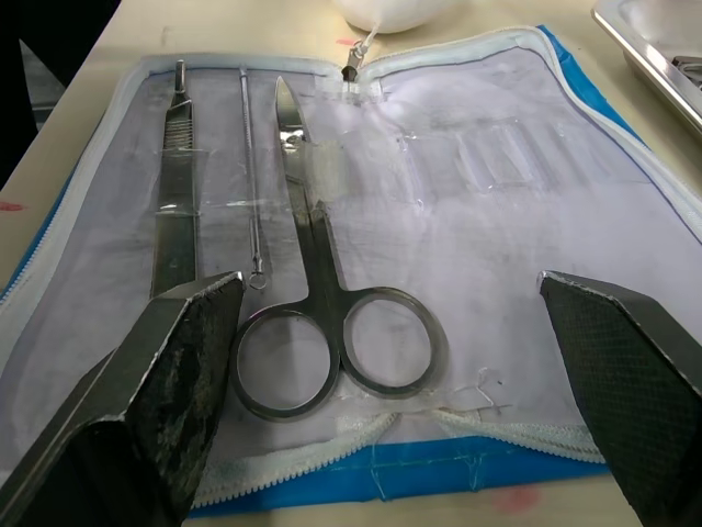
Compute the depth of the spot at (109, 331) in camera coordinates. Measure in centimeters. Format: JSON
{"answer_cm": 9.3}
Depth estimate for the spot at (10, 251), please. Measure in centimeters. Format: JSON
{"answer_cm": 10.2}
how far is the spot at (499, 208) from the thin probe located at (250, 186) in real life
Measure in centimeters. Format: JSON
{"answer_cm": 7.0}
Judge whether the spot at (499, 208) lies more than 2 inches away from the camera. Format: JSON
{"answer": true}
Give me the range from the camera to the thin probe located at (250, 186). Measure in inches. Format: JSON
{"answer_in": 4.8}
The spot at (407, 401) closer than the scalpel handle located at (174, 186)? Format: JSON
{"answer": true}
